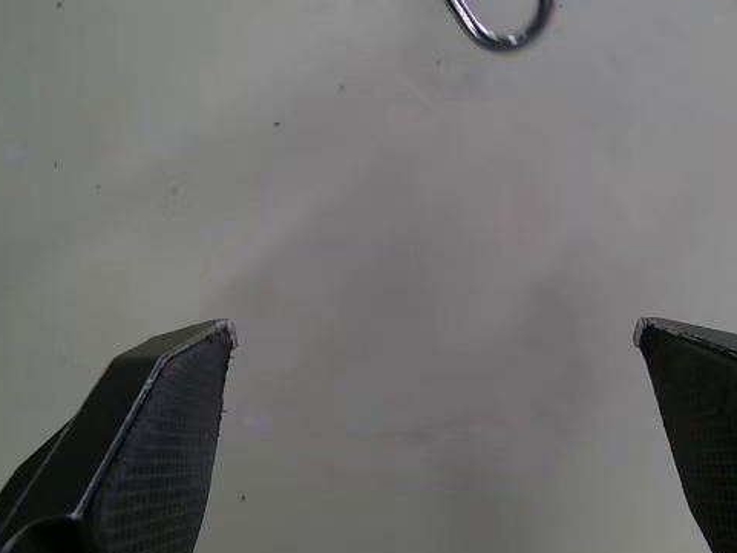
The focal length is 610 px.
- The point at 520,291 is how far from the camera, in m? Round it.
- 0.12 metres
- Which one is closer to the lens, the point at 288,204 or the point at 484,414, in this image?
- the point at 484,414
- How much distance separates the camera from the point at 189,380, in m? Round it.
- 0.08 metres
